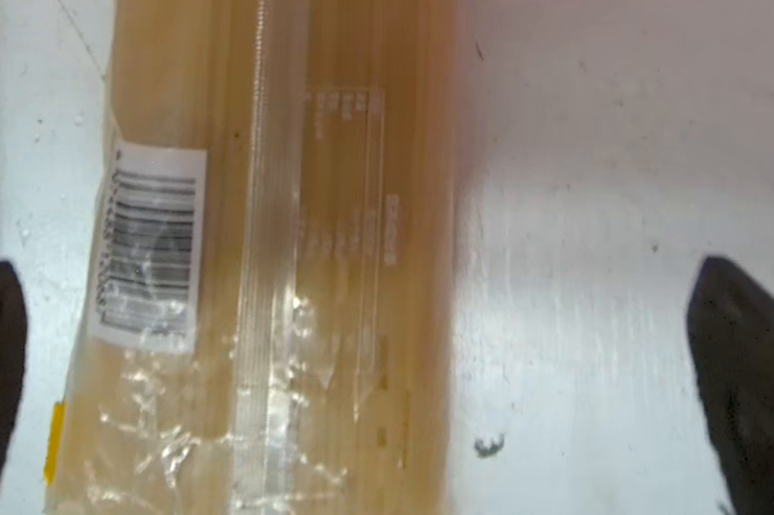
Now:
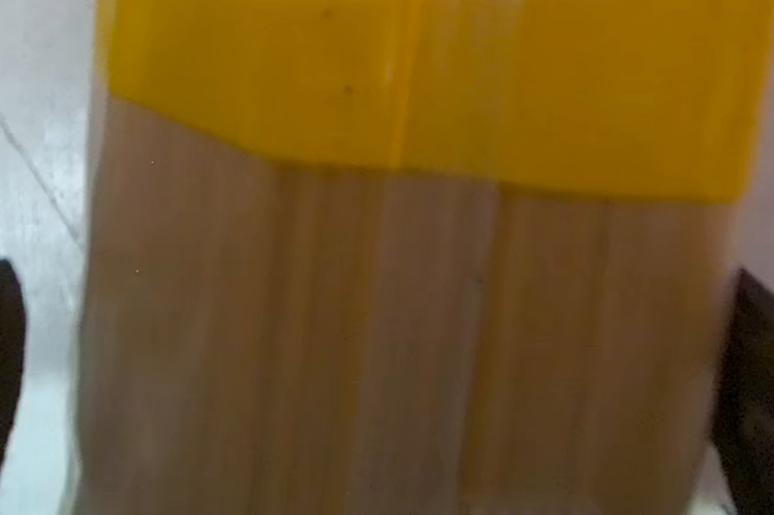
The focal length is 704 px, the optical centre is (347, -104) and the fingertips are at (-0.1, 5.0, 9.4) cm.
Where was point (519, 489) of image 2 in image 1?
[343, 82]
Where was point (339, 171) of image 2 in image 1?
out of view
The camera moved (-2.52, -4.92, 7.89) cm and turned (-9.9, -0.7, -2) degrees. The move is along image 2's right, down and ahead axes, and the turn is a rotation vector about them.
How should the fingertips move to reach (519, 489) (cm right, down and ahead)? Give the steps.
In image 1: (343, 82)
Lens distortion: small
With the camera's turn undone = (343, 82) rotated by (9.9, 0.7, 2) degrees = (347, -44)
Shift in y = -44 - 489 = -533 px
Pixels from centre = -44 - (-104) = 60 px
Depth = (focal length * move down - pixels from centre * move ahead) / shift = (704 * (-4.92) - 60 * 7.89) / (-533) = (-3463.68 - 473.4) / (-533) = -3937.08 / (-533) = 7.4 cm
Right of the camera ≈ 1.8 cm
Down from the camera ≈ 5.8 cm
From the fingertips = (right, down, depth) - fingertips = (1.8, 5.8, 7.4) - (-0.1, 5.0, 9.4) = (1.9, 0.8, -2.0) cm
Between the fingers? yes
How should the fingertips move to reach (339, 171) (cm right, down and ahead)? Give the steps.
In image 1: out of view, so can't triangulate
Depth ≈ 7.2 cm
Right of the camera ≈ -0.1 cm
Down from the camera ≈ 2.6 cm
From the fingertips = (right, down, depth) - fingertips = (-0.1, 2.6, 7.2) - (-0.1, 5.0, 9.4) = (0.0, -2.4, -2.2) cm
Between the fingers? no
